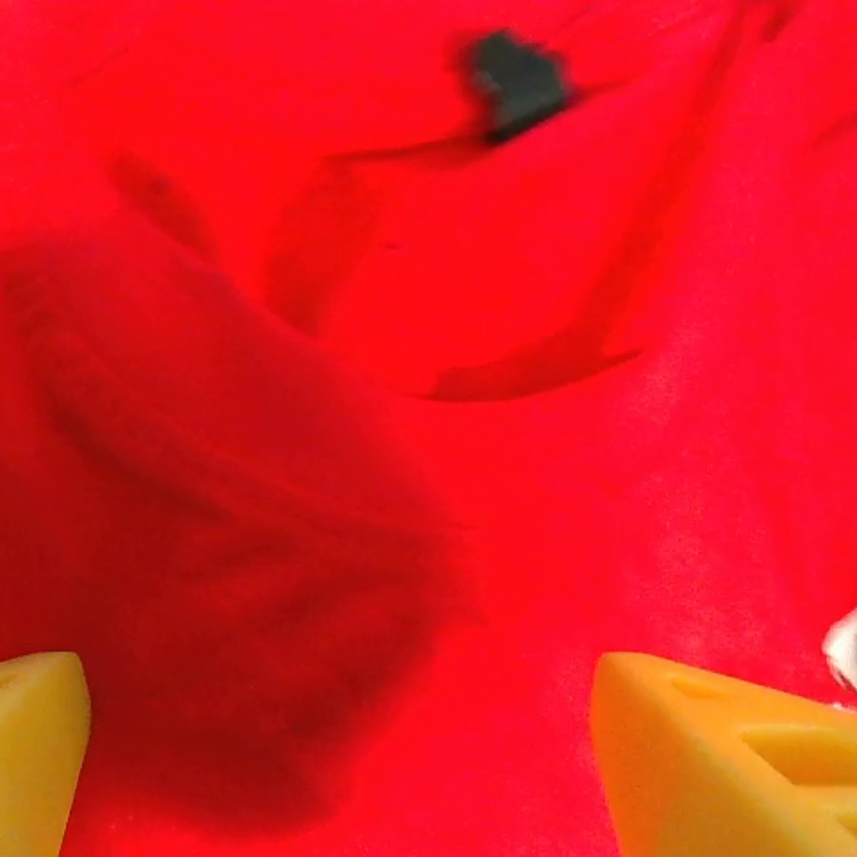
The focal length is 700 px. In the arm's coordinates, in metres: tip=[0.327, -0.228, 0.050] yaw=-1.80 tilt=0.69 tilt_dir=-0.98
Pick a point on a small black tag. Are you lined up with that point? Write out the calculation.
Small black tag: at (516, 81)
Spot straight below the gripper: (277, 656)
Gap right in the image ≈ 0.050 m
Gap up in the image ≈ 0.104 m
Image right, in the arm's axes = (cos(yaw), sin(yaw)) = (cos(-1.80), sin(-1.80)) = (-0.227, -0.974)
Image up, in the arm's axes = (-sin(yaw), cos(yaw)) = (0.974, -0.227)
Move = gap right × image right + gap up × image up = 0.050 × (-0.227, -0.974) + 0.104 × (0.974, -0.227) = (0.090, -0.072) m
New position = tip + move = (0.327, -0.228) + (0.090, -0.072) = (0.417, -0.300) m
Length of the move = √(0.090² + (-0.072)²) = 0.115 m
Lined up (within 0.02 m)? 0.115 ≥ 0.02, so no
